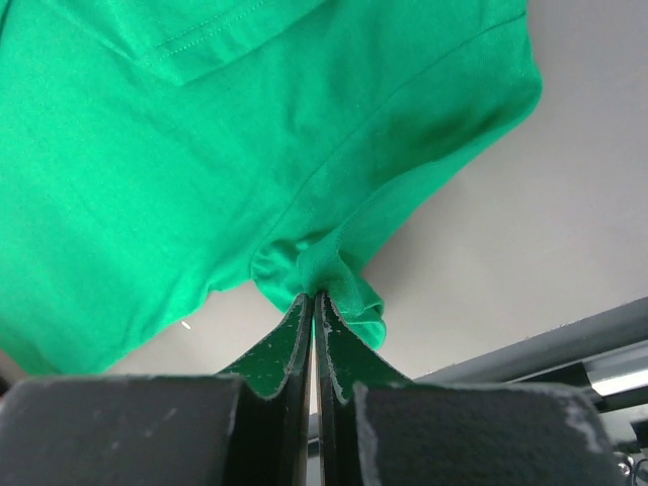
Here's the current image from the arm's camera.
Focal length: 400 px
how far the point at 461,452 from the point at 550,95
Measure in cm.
17.2
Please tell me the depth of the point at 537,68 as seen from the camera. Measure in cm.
15.5
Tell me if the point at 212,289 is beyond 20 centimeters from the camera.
Yes.
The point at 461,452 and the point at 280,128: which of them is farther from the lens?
point at 280,128
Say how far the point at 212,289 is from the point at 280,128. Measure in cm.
13.1
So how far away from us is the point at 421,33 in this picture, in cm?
16.1
